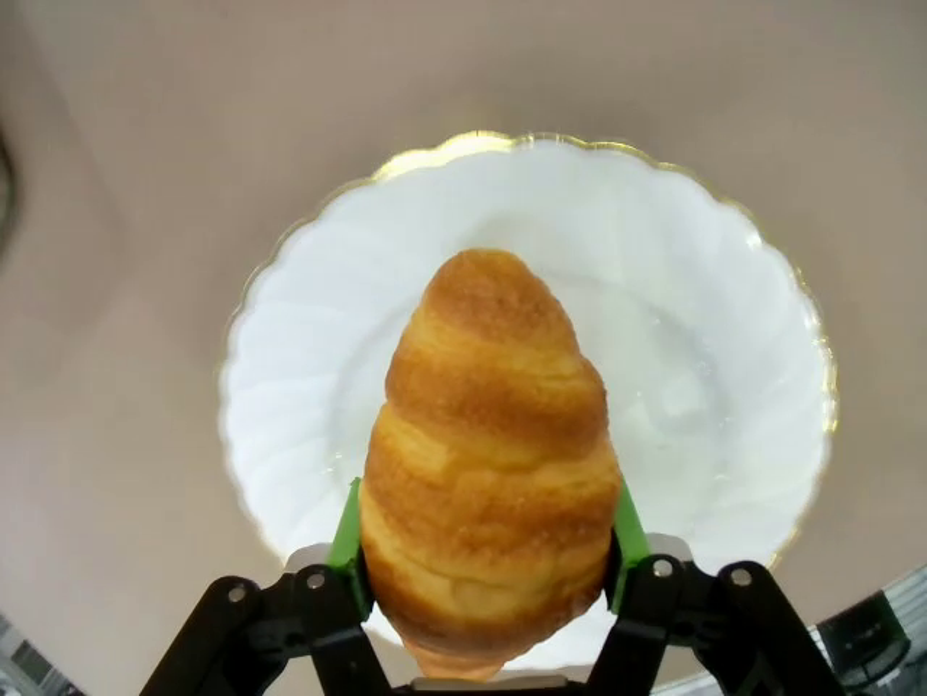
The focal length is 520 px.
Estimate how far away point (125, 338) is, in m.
0.185
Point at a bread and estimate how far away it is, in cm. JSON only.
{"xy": [485, 451], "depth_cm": 9.9}
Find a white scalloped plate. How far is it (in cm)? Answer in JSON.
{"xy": [724, 364], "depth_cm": 15.1}
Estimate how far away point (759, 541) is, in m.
0.176
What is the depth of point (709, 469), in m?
0.170
